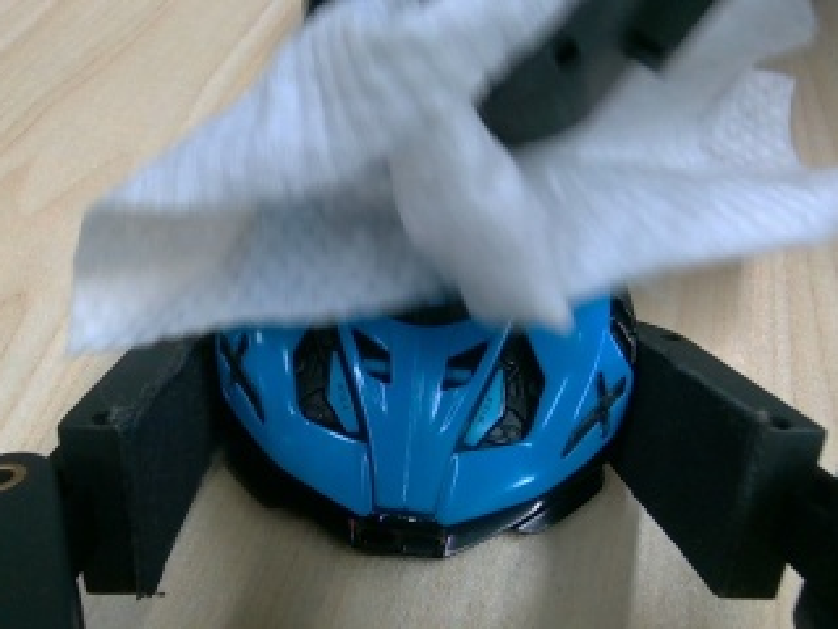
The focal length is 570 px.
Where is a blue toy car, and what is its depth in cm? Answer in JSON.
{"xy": [428, 423], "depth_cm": 7.9}
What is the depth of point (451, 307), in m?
0.08
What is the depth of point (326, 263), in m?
0.08
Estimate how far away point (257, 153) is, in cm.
6.7
